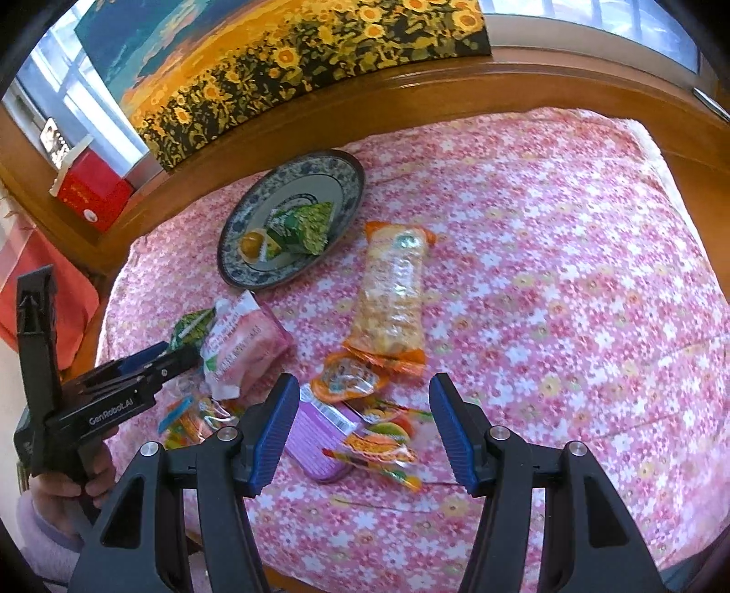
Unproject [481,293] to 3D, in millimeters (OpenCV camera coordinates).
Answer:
(72, -8, 165)

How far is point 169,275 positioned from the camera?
32.5cm

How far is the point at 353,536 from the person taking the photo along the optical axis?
0.359 ft

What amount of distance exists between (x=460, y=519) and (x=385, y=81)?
0.347m

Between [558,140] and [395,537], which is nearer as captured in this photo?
[395,537]

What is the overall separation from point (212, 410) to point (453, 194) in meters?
0.254

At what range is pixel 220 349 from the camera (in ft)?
0.575

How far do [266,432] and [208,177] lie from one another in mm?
371

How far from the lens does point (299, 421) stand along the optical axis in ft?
0.509

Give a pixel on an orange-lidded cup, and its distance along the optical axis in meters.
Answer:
[348,377], 0.160 meters

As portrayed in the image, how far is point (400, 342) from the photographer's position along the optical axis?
0.512 feet

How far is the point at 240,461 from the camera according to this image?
6.6 cm

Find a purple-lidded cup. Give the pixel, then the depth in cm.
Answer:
(320, 433), 14.8 cm

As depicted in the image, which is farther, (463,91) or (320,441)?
(463,91)

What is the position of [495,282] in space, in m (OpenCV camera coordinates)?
(0.082, -0.015, 0.164)

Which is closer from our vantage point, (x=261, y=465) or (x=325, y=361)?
(x=261, y=465)

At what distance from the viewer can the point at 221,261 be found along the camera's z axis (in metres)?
0.265

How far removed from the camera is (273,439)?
0.267 ft

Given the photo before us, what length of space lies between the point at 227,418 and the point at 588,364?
0.238m
